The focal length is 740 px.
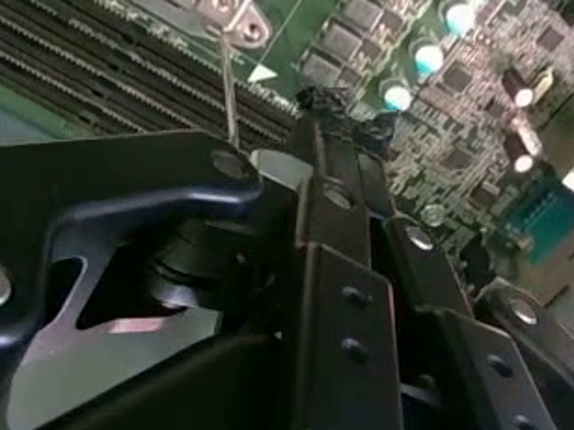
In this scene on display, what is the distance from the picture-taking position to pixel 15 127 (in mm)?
225

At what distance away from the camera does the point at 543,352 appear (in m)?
0.108

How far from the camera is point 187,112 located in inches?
8.82

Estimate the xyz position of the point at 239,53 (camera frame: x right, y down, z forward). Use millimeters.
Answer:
(-14, -47, 215)

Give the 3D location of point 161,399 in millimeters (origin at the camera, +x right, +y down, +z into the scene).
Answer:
(-12, 18, 73)

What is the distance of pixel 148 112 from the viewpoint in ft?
0.736

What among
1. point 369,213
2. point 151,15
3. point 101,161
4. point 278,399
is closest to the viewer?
point 278,399

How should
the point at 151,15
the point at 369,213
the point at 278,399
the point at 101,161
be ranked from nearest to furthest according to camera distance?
1. the point at 278,399
2. the point at 101,161
3. the point at 369,213
4. the point at 151,15

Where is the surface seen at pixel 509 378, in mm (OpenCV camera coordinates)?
(27, 20, 91)

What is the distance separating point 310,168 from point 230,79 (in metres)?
0.088

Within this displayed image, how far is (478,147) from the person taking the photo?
0.230m

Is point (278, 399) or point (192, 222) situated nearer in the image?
point (278, 399)

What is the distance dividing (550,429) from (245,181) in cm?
5.4

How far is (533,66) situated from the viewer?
0.215m

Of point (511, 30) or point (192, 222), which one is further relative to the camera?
point (511, 30)

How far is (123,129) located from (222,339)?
0.153 m

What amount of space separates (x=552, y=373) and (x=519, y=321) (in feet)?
0.036

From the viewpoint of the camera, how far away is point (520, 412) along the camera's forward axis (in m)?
0.085

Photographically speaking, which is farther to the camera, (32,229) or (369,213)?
(369,213)

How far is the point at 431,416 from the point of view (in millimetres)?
89

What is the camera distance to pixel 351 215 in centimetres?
11.8

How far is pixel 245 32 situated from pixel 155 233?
0.391ft
